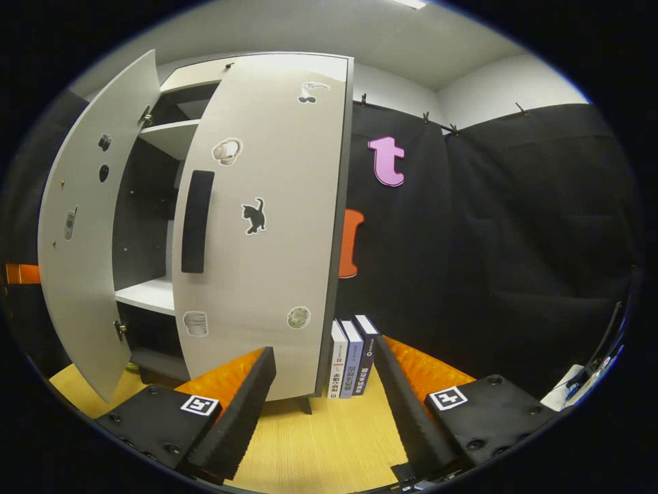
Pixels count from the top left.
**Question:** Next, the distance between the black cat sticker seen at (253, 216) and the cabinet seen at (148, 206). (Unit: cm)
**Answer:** Around 40.5 cm.

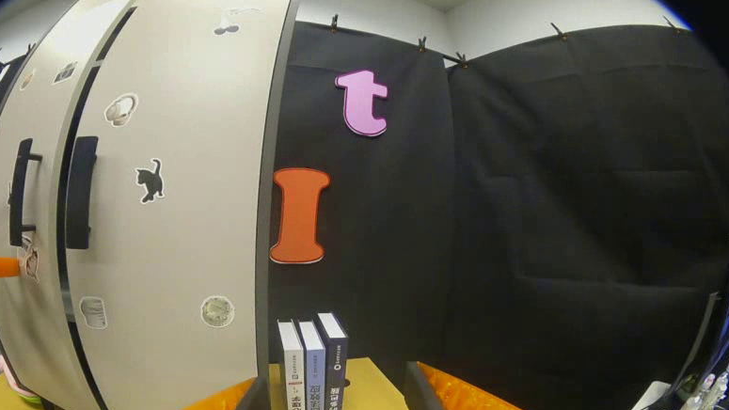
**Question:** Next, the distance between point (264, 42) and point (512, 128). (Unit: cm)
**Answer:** Around 96.6 cm.

